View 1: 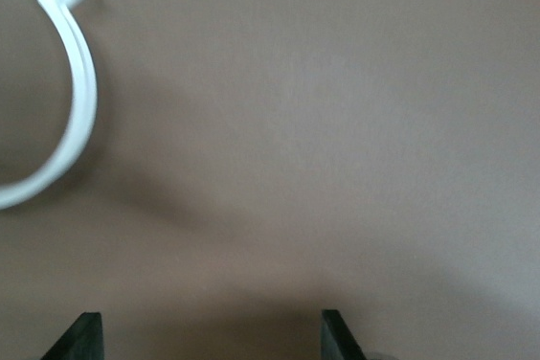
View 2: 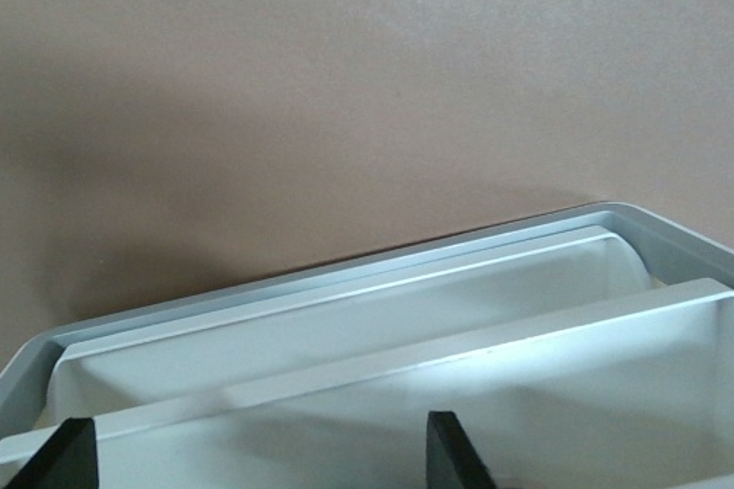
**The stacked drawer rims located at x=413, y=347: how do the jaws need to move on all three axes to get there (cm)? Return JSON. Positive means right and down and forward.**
{"right_cm": 4.7, "down_cm": -1.7, "forward_cm": 2.1}

